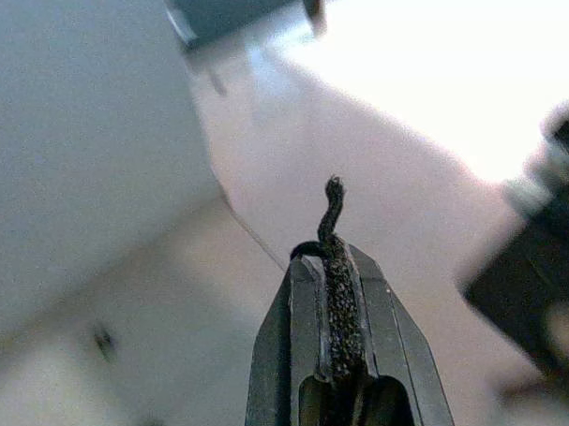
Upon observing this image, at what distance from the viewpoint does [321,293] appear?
0.084 meters

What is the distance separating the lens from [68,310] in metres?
0.785

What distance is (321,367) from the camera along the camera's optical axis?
70 millimetres

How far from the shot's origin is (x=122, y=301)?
2.721 ft

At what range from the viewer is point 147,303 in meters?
0.836

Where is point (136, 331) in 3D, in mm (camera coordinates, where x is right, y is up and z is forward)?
(-312, -251, 804)

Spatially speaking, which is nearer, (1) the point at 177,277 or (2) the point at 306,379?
(2) the point at 306,379

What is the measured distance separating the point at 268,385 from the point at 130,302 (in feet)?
2.802

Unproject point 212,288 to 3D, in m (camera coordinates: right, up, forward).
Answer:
(-0.159, -0.167, 0.843)

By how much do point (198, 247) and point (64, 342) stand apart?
1.116 feet

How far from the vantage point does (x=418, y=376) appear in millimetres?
68

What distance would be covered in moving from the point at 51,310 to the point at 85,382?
16.1 cm

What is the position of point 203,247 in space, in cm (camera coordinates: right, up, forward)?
(-18.9, -8.1, 89.6)

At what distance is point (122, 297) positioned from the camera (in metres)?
0.828

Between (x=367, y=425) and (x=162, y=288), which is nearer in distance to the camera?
(x=367, y=425)

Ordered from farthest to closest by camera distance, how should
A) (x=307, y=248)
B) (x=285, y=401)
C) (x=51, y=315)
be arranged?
(x=51, y=315) > (x=307, y=248) > (x=285, y=401)

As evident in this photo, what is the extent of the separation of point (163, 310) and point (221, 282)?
13.6 cm

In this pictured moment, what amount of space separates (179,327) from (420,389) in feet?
2.622

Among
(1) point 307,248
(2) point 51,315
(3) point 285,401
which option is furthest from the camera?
(2) point 51,315

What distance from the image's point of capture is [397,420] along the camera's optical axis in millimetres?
66

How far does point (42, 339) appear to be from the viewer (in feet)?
2.612

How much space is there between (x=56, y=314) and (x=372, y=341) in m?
0.874
